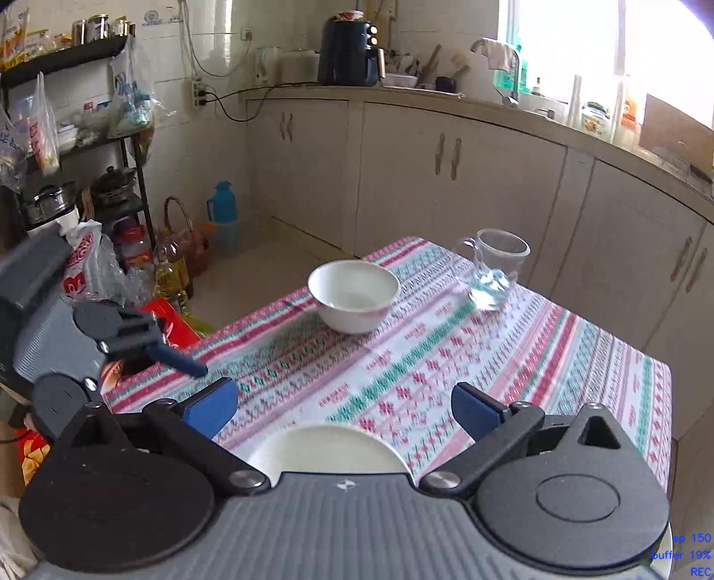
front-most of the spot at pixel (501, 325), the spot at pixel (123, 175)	spot at pixel (501, 325)
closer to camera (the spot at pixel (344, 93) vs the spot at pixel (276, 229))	spot at pixel (344, 93)
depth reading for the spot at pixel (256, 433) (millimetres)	288
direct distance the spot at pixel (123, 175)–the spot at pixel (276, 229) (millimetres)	887
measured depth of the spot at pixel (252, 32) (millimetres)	1275
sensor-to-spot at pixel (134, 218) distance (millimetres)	1296
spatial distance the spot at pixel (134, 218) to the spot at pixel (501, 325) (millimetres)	1558
